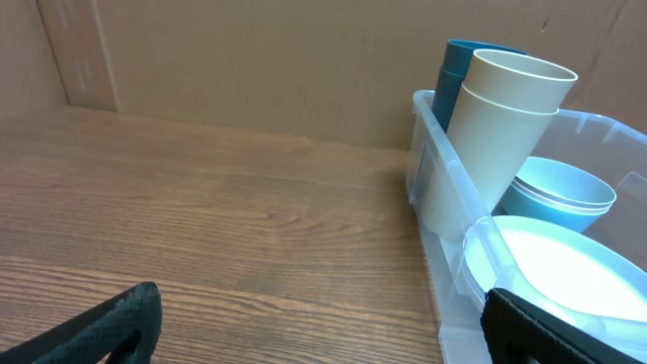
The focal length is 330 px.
Now determine: the surface at [625, 304] or the surface at [35, 140], which is farther from the camera?

the surface at [35, 140]

Please determine how far apart the surface at [625, 304] and the surface at [337, 178] are.

13.8 inches

Which has the lower depth value, the surface at [337, 178] or the surface at [313, 299]?

the surface at [313, 299]

Let me know the depth of the surface at [317, 223].

15.6 inches

Estimate the distance from the camera to the surface at [609, 254].

13.6 inches

Checking: how far is the surface at [469, 150] from my camera right now?

12.7 inches

Give an estimate of the distance between the surface at [609, 254] and the surface at [35, 140].

30.5 inches

